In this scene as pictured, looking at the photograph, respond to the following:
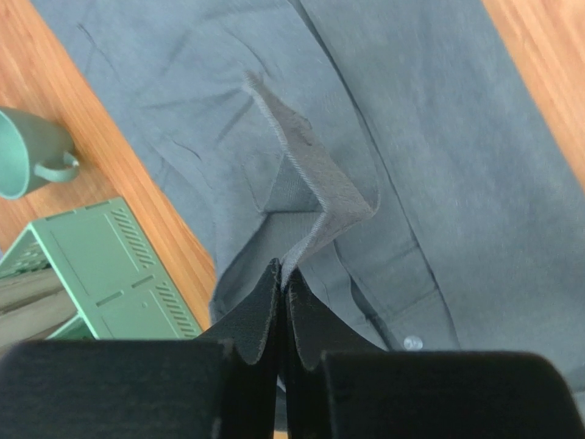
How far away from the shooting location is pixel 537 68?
0.203 m

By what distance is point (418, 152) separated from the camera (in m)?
0.236

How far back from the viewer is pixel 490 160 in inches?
8.69

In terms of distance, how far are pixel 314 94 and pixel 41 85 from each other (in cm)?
30.3

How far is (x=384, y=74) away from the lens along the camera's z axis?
0.234 m

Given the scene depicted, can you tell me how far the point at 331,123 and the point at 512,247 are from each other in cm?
13.0

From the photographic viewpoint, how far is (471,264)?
23.7 centimetres

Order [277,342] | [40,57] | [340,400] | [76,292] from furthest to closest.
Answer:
[40,57]
[76,292]
[277,342]
[340,400]

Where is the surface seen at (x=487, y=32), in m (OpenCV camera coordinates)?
(0.101, -0.097, 0.205)

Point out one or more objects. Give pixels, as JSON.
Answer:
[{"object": "sleeve cuff", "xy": [322, 196]}]

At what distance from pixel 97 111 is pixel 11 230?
0.808 feet

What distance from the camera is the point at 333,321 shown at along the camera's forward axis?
3.59 inches

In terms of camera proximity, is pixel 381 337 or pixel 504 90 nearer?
pixel 504 90

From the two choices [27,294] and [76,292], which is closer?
[76,292]

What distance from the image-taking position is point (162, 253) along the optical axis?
373 millimetres

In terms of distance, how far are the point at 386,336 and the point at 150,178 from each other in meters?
0.240

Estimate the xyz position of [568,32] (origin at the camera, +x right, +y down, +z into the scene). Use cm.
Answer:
(13.5, -9.1, 19.4)

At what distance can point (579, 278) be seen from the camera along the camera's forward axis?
214 millimetres
